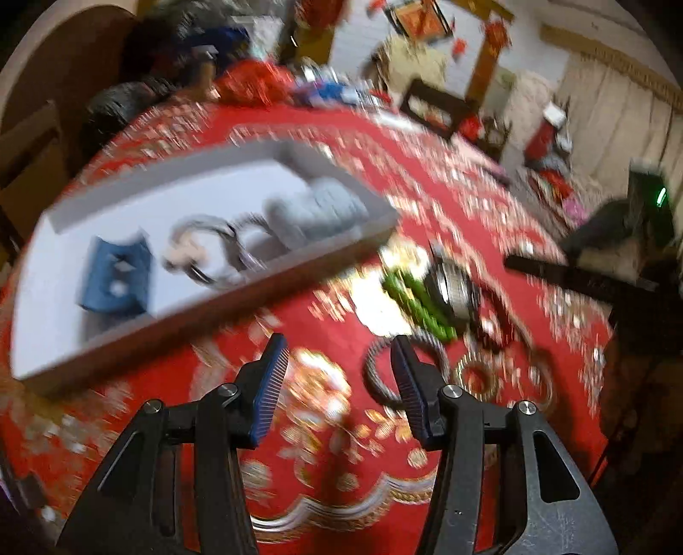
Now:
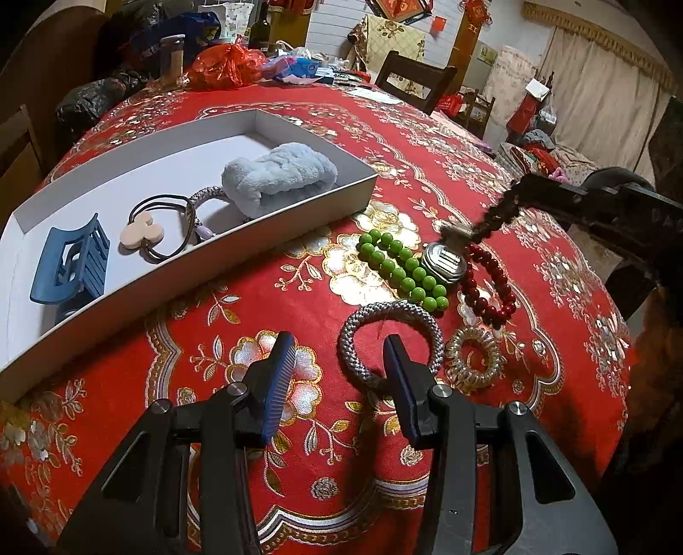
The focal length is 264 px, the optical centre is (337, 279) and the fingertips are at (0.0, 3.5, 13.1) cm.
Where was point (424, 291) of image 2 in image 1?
[436, 322]
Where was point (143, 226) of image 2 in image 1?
[188, 246]
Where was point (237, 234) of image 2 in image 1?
[281, 267]
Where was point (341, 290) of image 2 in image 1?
[366, 318]
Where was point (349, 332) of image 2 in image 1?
[373, 356]
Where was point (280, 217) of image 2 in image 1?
[316, 251]
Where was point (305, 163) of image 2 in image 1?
[341, 204]
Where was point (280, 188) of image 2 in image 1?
[318, 226]
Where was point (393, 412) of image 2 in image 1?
[405, 423]
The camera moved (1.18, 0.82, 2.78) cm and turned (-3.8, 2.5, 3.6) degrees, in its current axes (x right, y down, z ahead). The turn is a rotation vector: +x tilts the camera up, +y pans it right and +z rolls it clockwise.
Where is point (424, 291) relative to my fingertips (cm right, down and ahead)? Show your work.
Same point in image 1: (436, 322)
Lens distortion: small
With the camera's turn undone = (436, 322) rotated by (3.8, -2.5, -3.6) degrees = (424, 298)
Shift in y = 298 - 291 = 7 px, too small to triangulate
Depth by eye ≈ 16.0 cm
Right of the camera ≈ 5.5 cm
Down from the camera ≈ 0.8 cm
From the fingertips = (right, down, depth) - fingertips = (5.5, 0.8, 16.0) - (0.0, 3.5, 13.1) = (5.5, -2.7, 2.9) cm
If I closed now, would that point be between the fingertips? no
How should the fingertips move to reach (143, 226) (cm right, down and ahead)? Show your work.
Same point in image 1: (188, 246)
Lens distortion: too large to triangulate
Depth by eye ≈ 15.1 cm
Right of the camera ≈ -14.1 cm
Down from the camera ≈ -3.8 cm
From the fingertips = (right, down, depth) - fingertips = (-14.1, -3.8, 15.1) - (0.0, 3.5, 13.1) = (-14.1, -7.3, 2.0) cm
If I closed now, would that point be between the fingertips? no
